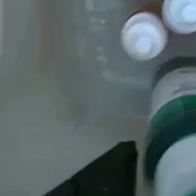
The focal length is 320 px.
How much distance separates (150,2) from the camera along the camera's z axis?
0.506 feet

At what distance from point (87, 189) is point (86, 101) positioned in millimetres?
111

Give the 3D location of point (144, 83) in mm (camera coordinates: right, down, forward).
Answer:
(25, -8, 170)

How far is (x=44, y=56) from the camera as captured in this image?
0.18 m

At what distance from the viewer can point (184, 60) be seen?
0.15 m

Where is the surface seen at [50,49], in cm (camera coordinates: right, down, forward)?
(-2.3, -2.5, 17.4)

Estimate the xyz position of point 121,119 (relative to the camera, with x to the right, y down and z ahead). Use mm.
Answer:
(13, 11, 180)

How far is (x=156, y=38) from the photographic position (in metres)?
0.12

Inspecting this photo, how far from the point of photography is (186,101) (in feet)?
0.34

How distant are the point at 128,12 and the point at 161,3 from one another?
1.7cm

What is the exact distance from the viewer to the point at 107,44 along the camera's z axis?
0.17m

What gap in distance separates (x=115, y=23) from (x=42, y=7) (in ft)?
0.12

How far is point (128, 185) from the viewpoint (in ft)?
0.30

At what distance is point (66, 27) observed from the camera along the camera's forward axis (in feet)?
0.55

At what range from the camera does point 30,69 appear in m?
0.18

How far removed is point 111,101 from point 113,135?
0.77 inches

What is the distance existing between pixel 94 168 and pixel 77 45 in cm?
9.9
